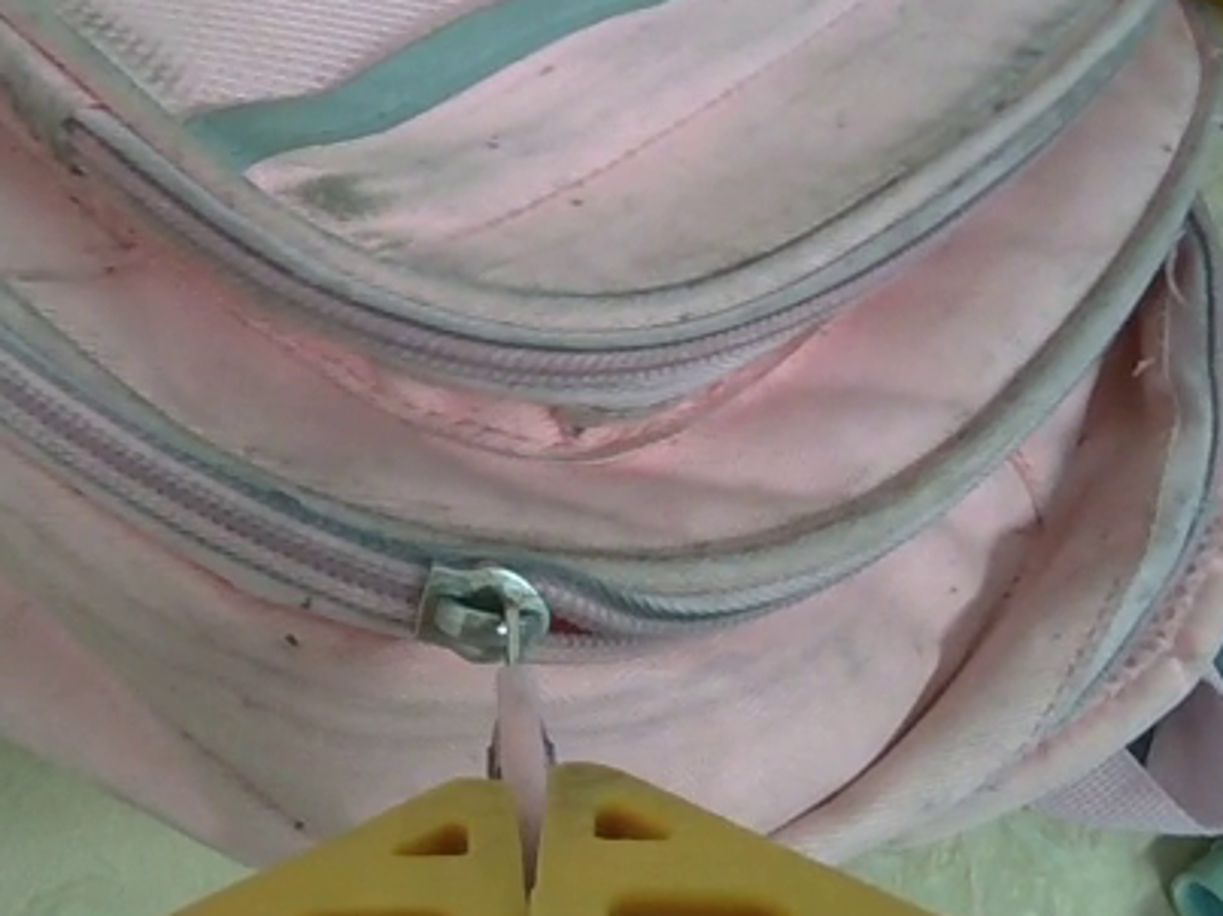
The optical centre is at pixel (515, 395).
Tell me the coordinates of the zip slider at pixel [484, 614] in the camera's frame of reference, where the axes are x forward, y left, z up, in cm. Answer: (12.3, 0.3, -2.3)
